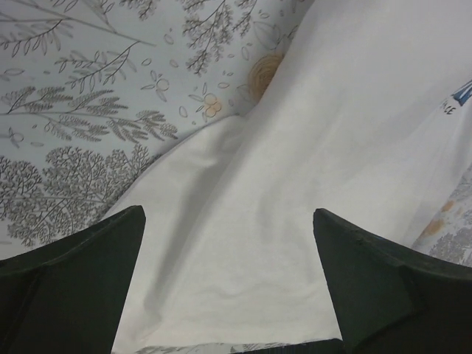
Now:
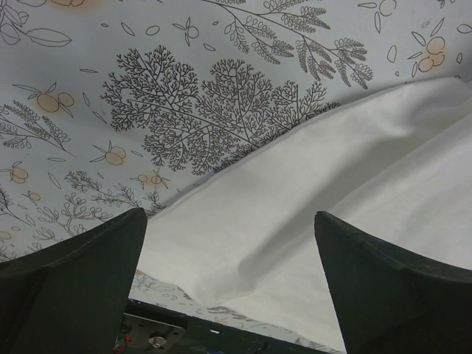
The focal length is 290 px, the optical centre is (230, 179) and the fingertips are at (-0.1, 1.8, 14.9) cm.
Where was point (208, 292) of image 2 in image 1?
[125, 338]
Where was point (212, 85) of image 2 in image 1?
[52, 170]
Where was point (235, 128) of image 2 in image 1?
[87, 196]
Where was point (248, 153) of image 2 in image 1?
[108, 211]
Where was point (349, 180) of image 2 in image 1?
[198, 204]
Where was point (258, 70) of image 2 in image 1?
[86, 149]
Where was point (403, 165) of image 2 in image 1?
[220, 185]
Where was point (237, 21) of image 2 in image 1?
[52, 120]
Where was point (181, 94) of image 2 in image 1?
[28, 184]
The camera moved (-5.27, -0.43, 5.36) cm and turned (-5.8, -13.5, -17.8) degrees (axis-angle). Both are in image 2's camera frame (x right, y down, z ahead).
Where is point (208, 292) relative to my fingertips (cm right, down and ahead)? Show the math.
In image 1: (125, 338)
Lens distortion: small
Corrected for the turn = (125, 338) rotated by (5.8, 13.5, 17.8) degrees = (165, 268)
Shift in x = 165 - 208 = -43 px
Pixels from centre = 165 - 230 = -65 px
Depth = (focal length * move right - pixels from centre * move ahead) / shift = (290 * (-5.27) - (-65) * 5.36) / (-43) = (-1528.3 - (-348.4)) / (-43) = -1179.9 / (-43) = 27.4 cm
Right of the camera = (x - centre x) * depth / focal length = (208 - 230) * 27.4 / 290 = -2.1 cm
Down from the camera = (y - centre y) * depth / focal length = (292 - 179) * 27.4 / 290 = 10.7 cm
Offset = (right, down, depth) - fingertips = (-2.1, 10.7, 27.4) - (-0.1, 1.8, 14.9) = (-2.0, 8.9, 12.5) cm
Would closing now pinch that exact spot? no
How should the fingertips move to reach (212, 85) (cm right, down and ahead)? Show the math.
In image 1: (52, 170)
Lens distortion: small
Corrected for the turn = (52, 170) rotated by (5.8, 13.5, 17.8) degrees = (147, 104)
Shift in x = 147 - 212 = -65 px
Pixels from centre = 147 - 230 = -83 px
Depth = (focal length * move right - pixels from centre * move ahead) / shift = (290 * (-5.27) - (-83) * 5.36) / (-65) = (-1528.3 - (-444.88)) / (-65) = -1083.42 / (-65) = 16.7 cm
Right of the camera = (x - centre x) * depth / focal length = (212 - 230) * 16.7 / 290 = -1.0 cm
Down from the camera = (y - centre y) * depth / focal length = (85 - 179) * 16.7 / 290 = -5.4 cm
Offset = (right, down, depth) - fingertips = (-1.0, -5.4, 16.7) - (-0.1, 1.8, 14.9) = (-0.9, -7.2, 1.8) cm
Would closing now pinch that exact spot? no
